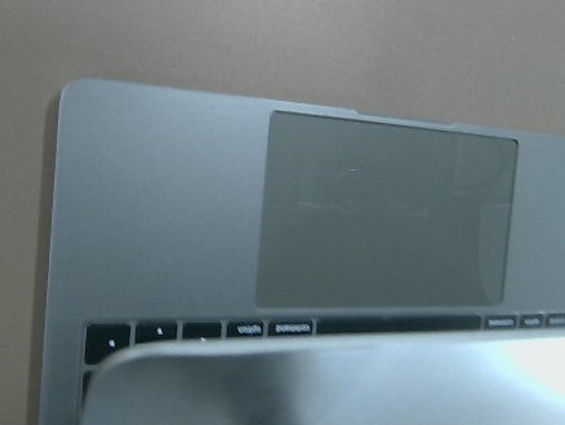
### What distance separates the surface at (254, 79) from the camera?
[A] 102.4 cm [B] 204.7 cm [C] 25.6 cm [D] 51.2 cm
[C]

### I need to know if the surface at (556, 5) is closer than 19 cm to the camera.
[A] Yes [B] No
[B]

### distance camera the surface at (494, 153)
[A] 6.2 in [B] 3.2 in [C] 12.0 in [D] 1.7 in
[C]

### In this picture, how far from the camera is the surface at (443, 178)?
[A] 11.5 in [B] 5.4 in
[A]

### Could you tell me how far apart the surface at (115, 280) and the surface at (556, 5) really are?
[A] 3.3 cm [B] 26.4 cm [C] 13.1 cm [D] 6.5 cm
[B]

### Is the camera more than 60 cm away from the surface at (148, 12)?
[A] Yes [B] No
[B]

